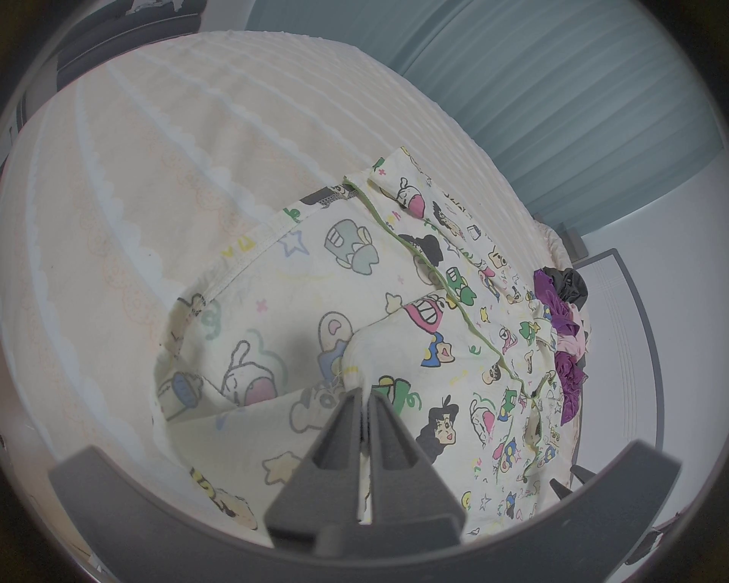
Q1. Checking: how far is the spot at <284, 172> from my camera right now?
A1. 14.6cm.

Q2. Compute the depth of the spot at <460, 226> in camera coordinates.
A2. 24.6cm.

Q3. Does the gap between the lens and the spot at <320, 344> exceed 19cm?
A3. No.

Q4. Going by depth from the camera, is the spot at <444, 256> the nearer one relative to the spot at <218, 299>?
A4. No.

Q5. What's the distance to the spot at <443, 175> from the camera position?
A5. 31.8cm.

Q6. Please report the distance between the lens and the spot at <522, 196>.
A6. 108.9cm.

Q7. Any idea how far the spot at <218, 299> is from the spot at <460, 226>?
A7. 27.7cm.

